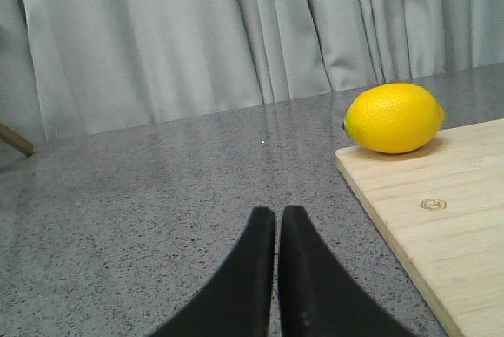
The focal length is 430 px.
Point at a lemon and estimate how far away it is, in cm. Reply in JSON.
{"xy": [394, 117], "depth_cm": 37.3}
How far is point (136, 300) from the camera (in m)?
0.28
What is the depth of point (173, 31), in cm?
72.1
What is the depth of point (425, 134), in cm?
37.9
